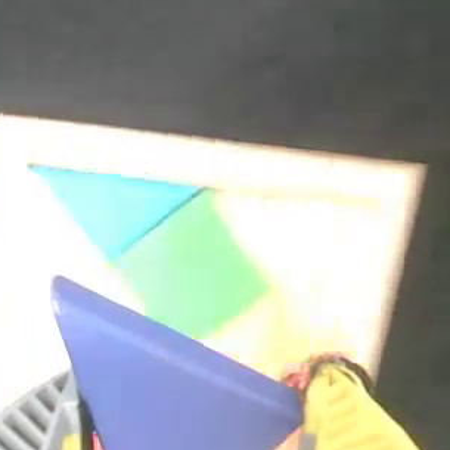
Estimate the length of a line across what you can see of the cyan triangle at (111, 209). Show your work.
Real span ≈ 2.2 cm
Edges: (106, 255), (116, 176)
Span in the image = √((116 - 106)² + (255 - 176)²) = 80 px
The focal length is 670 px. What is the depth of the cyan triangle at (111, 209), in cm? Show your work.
Depth = focal length × real span / span in the image = 670 × 2.2 / 80 = 18.4 cm
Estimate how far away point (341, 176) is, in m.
0.183
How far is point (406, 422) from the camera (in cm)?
21.2
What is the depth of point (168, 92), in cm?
17.8
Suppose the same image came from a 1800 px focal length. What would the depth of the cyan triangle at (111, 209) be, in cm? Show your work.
Depth = focal length × real span / span in the image = 1800 × 2.2 / 80 = 49.5 cm
